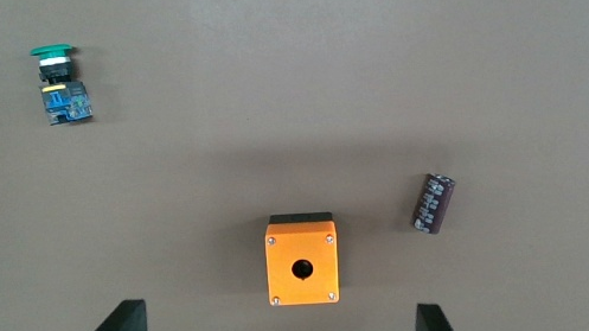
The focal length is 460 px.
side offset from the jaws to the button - 9.8 in to the left
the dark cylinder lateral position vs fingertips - 5.6 in to the right
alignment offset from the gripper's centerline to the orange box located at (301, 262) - 0.1 in to the left / 3.8 in down
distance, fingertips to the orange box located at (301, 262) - 12.8 in
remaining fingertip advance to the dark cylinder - 13.0 in
